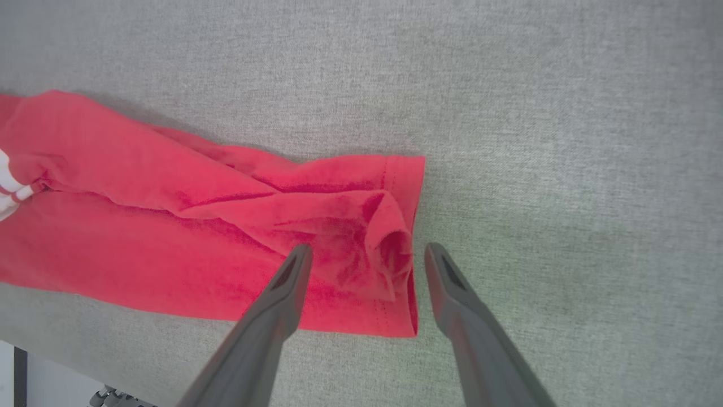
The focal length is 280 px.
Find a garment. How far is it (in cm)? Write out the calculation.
Location: (169, 237)
Endpoints: (190, 316), (221, 145)
Apparent size = √((221 − 190)² + (316 − 145)²) = 174 px
Real size ≈ 10.7 cm
Depth = focal length × real size ÷ apparent size = 280 × 10.7 ÷ 174 = 17.2 cm
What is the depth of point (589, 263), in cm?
12.6
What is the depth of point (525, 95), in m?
0.135
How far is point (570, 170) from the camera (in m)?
0.129
